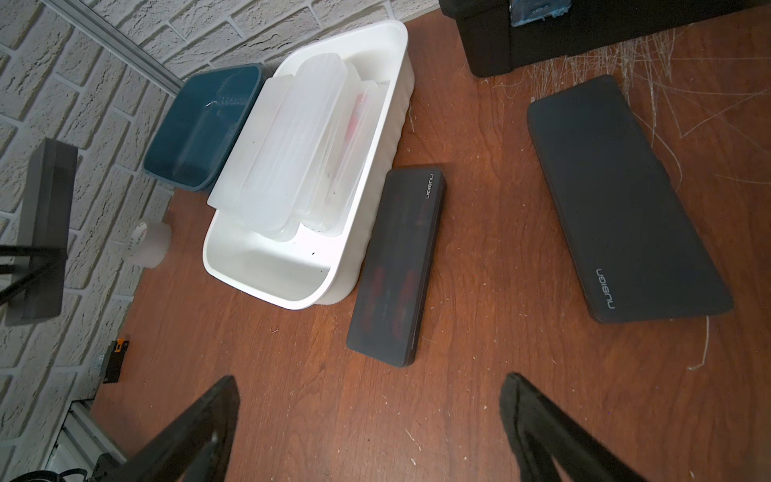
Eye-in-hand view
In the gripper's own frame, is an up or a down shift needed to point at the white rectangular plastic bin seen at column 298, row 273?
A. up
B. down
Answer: B
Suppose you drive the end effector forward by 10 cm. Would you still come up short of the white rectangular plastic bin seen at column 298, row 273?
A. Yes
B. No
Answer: A
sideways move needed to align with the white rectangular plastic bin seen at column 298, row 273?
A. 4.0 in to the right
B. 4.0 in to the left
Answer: B
